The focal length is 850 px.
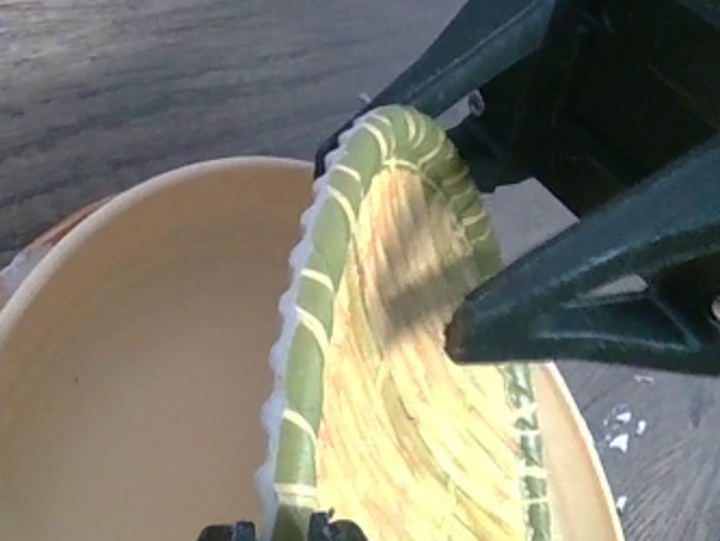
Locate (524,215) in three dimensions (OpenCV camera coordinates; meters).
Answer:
(0.066, -0.023, 0.354)

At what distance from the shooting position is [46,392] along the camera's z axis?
0.531 ft

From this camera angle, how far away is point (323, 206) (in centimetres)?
12.1

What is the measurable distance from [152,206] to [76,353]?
0.034 m

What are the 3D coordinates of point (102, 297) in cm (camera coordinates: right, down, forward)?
(-5.4, 0.6, 17.3)

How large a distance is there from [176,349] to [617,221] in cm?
9.8

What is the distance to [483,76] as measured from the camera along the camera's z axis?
178 millimetres

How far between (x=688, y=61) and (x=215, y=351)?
12.0cm

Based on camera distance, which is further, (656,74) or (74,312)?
(656,74)

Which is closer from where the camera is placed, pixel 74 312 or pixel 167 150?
pixel 74 312

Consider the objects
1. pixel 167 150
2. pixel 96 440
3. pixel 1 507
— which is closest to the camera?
pixel 1 507

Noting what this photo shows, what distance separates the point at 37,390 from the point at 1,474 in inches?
0.69

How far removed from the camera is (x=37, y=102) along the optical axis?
20.8 centimetres

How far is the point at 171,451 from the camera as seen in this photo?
0.604ft

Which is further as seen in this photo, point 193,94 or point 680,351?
point 193,94

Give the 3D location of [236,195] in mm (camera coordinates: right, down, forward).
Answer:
(-28, -17, 193)

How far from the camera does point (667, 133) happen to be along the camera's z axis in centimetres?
19.3

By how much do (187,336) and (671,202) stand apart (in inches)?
4.13

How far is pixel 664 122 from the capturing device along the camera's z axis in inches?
7.57

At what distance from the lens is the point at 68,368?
0.547 feet

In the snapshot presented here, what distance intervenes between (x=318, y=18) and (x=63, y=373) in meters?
0.182

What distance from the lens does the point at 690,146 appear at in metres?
0.189

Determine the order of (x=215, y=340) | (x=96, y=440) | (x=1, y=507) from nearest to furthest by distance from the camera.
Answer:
(x=1, y=507), (x=96, y=440), (x=215, y=340)
